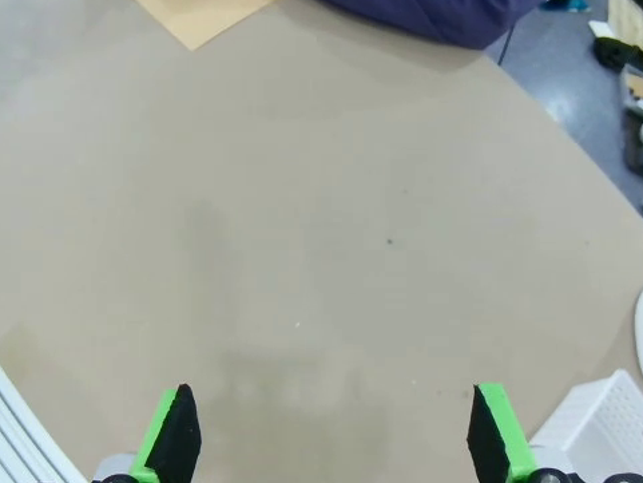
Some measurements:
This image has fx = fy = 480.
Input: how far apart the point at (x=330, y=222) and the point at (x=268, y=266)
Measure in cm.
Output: 6.9cm
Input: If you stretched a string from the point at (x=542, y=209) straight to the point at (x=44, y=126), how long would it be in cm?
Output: 51.7cm
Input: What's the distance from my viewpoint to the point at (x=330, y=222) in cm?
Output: 43.5cm
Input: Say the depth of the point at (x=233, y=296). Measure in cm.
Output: 40.6cm
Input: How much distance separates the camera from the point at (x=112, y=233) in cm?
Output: 40.9cm
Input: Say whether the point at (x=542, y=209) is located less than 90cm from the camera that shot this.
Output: yes
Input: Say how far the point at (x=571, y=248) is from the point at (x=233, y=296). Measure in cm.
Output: 34.0cm
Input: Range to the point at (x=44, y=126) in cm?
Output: 43.1cm
